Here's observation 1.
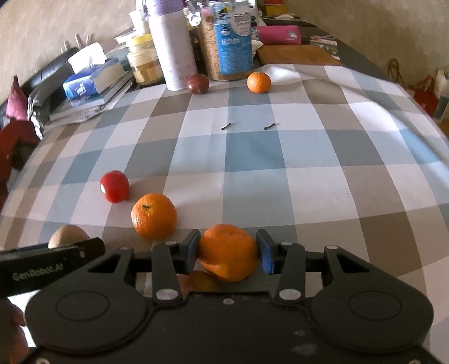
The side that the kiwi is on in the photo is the left.
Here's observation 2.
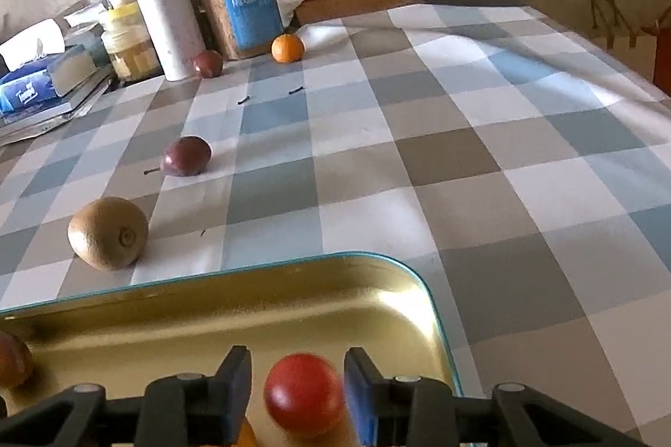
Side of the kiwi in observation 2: left.
